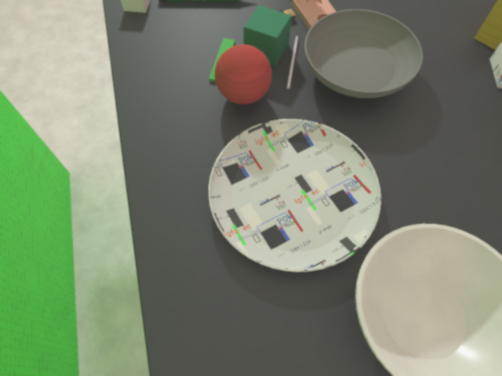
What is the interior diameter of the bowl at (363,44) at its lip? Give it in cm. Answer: 12
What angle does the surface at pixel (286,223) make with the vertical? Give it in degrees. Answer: 90
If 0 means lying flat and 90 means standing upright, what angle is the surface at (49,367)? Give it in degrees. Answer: 90
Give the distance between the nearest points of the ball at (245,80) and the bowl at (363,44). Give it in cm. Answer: 4
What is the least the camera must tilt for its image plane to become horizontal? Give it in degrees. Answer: 28
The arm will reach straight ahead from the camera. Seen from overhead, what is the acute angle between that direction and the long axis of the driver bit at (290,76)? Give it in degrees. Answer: 10
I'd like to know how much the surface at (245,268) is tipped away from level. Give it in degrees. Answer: 0
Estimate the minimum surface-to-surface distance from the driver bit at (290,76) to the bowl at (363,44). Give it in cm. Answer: 2
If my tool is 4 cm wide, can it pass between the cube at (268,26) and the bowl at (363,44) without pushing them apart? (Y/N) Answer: N
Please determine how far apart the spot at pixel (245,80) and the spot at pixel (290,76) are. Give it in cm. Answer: 8
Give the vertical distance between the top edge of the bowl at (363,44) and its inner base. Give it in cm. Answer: 2
